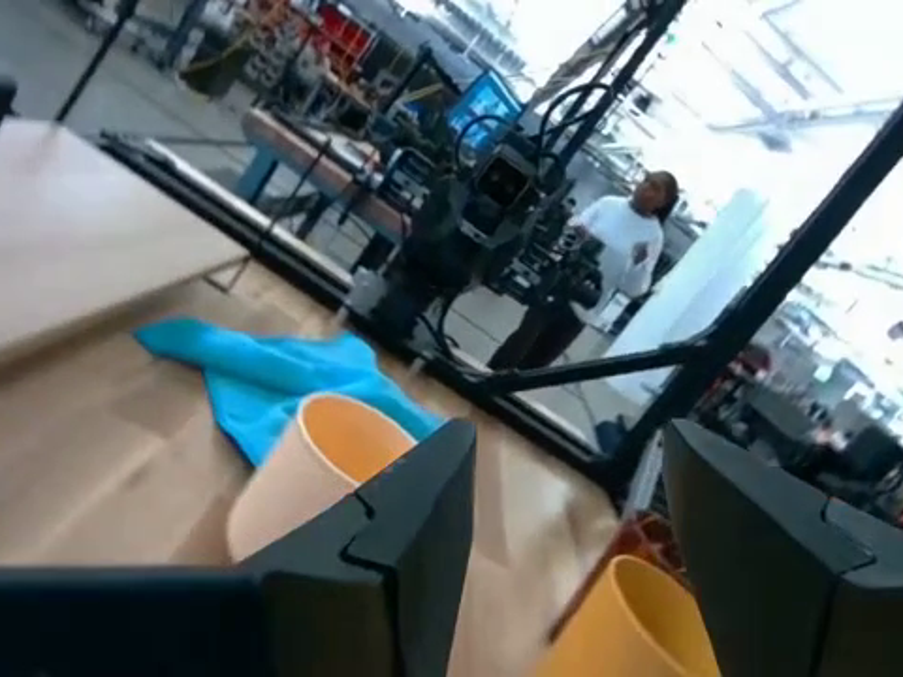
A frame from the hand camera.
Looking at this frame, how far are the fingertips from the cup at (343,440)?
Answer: 28.3 cm
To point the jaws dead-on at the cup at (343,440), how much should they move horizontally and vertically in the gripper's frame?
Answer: 12.0 cm left, 12.3 cm down
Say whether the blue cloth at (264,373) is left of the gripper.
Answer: yes
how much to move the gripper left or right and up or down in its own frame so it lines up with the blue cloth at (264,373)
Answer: 21.9 cm left, 13.1 cm down
